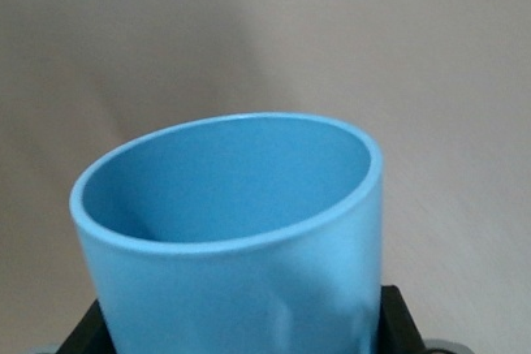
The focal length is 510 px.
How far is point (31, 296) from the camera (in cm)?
31.6
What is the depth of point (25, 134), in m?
0.312
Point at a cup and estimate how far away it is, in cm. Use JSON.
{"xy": [191, 303], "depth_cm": 9.6}
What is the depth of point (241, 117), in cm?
15.8
